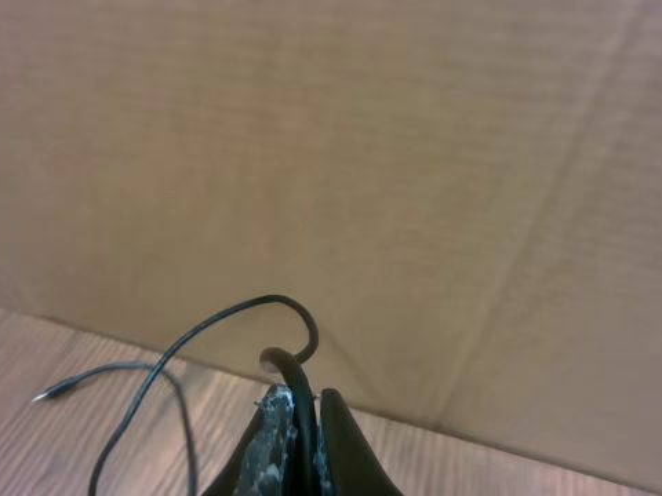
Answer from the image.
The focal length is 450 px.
Pixel [446, 69] is at a depth of 16 centimeters.
The z-distance from the camera to pixel [410, 240] is 23 centimeters.
The 3D distance between pixel [642, 394] and pixel [446, 69] comes to 23 centimeters.
distance from pixel [395, 272] to pixel [179, 150] is roughly 13 centimeters
From the lens, pixel [291, 408] is about 8 centimeters away.
The distance from the camera to pixel [179, 150] is 22 centimeters.
Relative to the camera, pixel [395, 272] sits at a depth of 25 centimeters.
